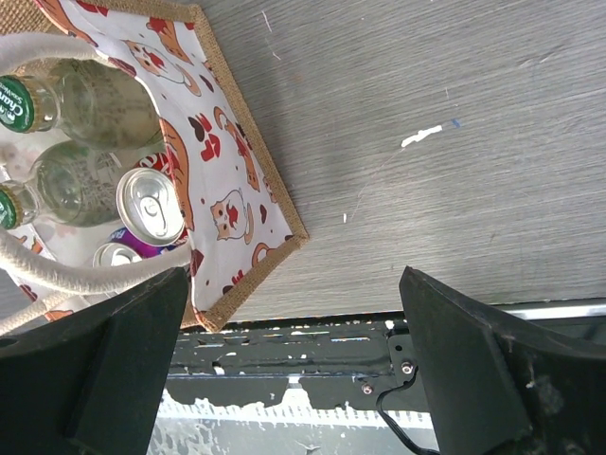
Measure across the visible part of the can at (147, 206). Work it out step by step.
Actual span ≈ 5.3 cm
Opposite edges: (136, 169), (160, 247)
Span in the image = √((160 - 136)² + (247 - 169)²) = 82 px
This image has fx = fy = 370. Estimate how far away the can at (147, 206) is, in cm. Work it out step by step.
Distance from the camera = focal length × actual span / span in the image = 370 × 5.3 / 82 = 23.9 cm
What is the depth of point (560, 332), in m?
0.293
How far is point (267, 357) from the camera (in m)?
0.410
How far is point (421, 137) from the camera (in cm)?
28.5
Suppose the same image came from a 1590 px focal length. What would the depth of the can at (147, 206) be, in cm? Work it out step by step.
Distance from the camera = focal length × actual span / span in the image = 1590 × 5.3 / 82 = 102.8 cm
